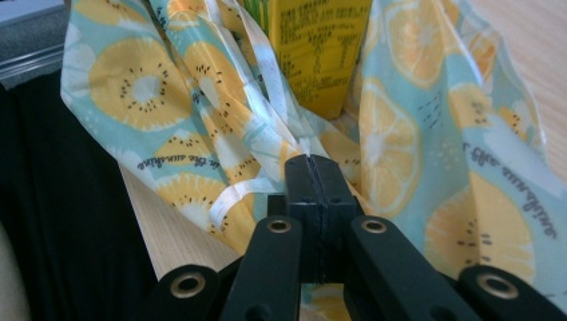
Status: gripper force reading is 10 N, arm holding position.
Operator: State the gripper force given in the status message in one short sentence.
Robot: The gripper force is 10 N.
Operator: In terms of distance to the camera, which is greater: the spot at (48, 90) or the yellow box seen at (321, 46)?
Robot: The spot at (48, 90)
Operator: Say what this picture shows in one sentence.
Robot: A black gripper is at a light blue bag printed with yellow fruit slices, with a yellow package behind it, on a light wood-look surface.
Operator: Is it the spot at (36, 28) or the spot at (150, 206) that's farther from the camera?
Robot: The spot at (36, 28)
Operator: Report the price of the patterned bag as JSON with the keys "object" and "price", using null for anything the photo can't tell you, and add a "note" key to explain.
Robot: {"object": "patterned bag", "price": null, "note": "The price can't be told from the photo."}
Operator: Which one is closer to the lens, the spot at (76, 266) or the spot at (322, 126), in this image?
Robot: The spot at (322, 126)
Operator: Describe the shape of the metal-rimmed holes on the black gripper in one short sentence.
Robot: The metal-rimmed holes are round.
